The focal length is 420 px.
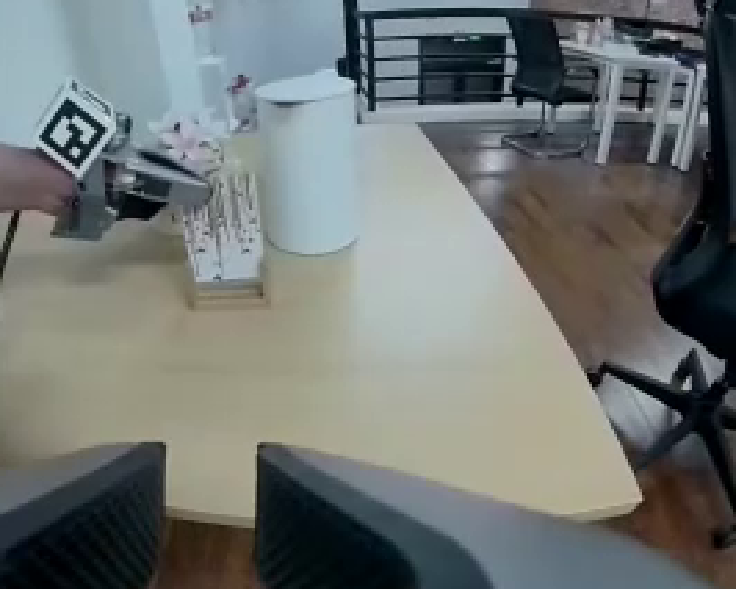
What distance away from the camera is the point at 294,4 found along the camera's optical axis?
4665mm

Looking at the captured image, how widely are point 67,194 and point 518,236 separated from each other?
86.26 inches

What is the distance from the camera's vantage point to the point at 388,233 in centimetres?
64.1

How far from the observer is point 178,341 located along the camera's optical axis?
0.430 m

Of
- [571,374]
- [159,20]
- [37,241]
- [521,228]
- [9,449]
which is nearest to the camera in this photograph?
[9,449]

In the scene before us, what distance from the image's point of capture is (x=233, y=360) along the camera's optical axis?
1.380 ft

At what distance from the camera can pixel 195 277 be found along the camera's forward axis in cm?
46.2

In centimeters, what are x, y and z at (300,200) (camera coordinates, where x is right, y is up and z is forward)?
(-8.4, 12.2, 53.5)

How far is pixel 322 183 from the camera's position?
53.0 centimetres

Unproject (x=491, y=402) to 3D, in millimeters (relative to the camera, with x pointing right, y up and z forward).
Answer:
(118, -101, 415)

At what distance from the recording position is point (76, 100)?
0.296 metres

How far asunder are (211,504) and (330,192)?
0.393 meters

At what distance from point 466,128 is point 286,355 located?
3575 mm

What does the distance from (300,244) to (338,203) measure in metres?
0.078

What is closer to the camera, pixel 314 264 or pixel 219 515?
pixel 219 515

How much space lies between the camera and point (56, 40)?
32.46 inches

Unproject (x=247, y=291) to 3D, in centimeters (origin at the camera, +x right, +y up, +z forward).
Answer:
(-14.2, 0.2, 49.2)

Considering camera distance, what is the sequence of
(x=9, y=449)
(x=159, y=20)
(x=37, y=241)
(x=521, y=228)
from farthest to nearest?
1. (x=521, y=228)
2. (x=159, y=20)
3. (x=37, y=241)
4. (x=9, y=449)

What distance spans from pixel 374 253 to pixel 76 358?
41.0 centimetres

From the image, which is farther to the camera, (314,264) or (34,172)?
(314,264)

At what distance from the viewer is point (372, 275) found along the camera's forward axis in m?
0.555

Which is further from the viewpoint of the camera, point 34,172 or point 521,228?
point 521,228

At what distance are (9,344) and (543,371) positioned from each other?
603 millimetres
